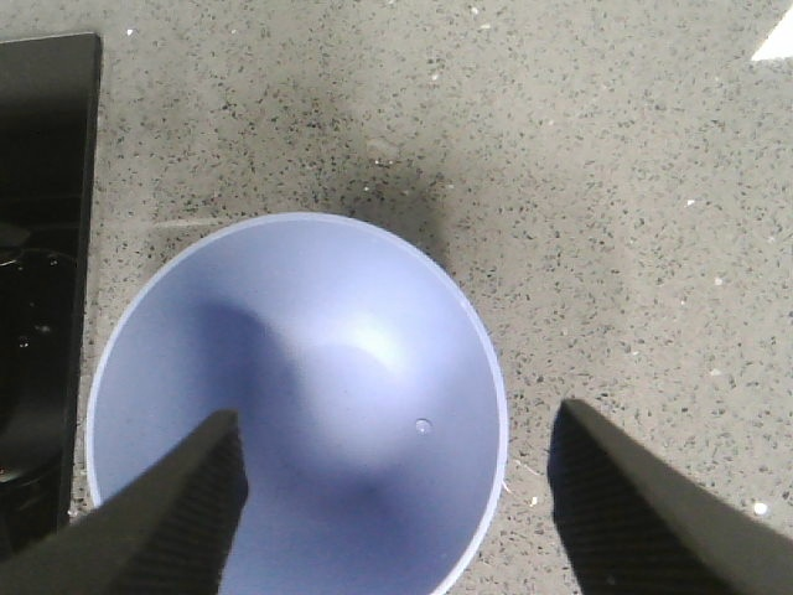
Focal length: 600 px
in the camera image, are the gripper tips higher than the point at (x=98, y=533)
Yes.
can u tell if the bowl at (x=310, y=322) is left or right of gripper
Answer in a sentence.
Compared with the jaws, the bowl is off to the left.
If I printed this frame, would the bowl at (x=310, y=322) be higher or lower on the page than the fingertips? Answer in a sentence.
In the frame, the bowl at (x=310, y=322) appears higher than the fingertips.
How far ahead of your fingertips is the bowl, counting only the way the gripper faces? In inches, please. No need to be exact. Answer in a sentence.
In the pointing direction, the distance still to close between the jaws and the bowl is 6 in.
